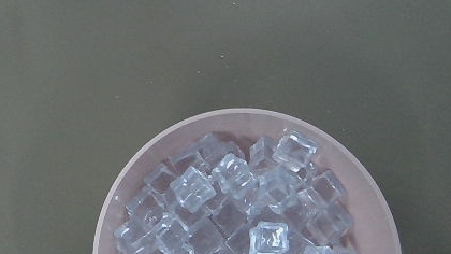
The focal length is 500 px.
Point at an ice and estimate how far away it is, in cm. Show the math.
Pixel: (268, 236)
Opposite edges: (250, 239), (287, 239)
Size in the image = 287 - 250 = 37 px
Physical size: about 2.6 cm
Depth = focal length * physical size / size in the image = 500 * 2.6 / 37 = 35.1 cm
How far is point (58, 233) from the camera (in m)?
0.424
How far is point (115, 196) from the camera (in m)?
0.337
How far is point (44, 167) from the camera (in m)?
0.433
